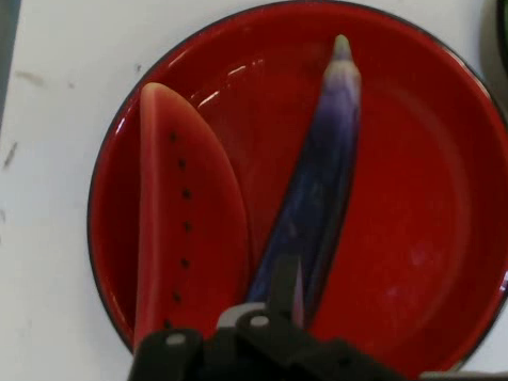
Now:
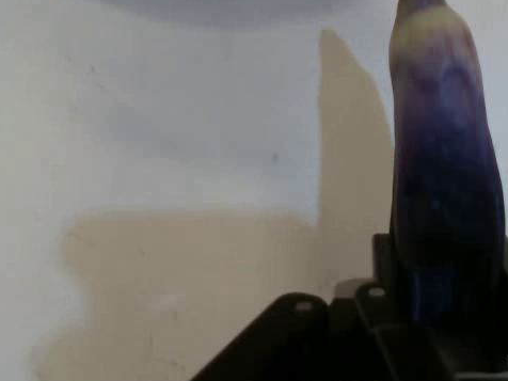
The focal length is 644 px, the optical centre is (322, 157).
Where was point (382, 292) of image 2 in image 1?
on the gripper
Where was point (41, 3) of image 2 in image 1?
out of view
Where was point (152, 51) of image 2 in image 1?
out of view
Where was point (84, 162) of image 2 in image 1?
out of view
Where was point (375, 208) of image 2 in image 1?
out of view
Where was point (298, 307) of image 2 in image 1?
on the gripper
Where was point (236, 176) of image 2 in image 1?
out of view
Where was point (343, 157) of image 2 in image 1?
out of view
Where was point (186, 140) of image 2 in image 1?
out of view
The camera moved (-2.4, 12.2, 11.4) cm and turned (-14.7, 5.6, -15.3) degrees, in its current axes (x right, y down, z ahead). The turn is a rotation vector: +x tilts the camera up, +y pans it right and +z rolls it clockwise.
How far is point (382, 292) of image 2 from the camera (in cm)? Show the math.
Match in image 1: it moves with the camera, so can't triangulate
Depth by eye ≈ 14.1 cm
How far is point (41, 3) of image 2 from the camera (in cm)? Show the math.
Match in image 1: out of view, so can't triangulate
Depth by eye ≈ 25.9 cm
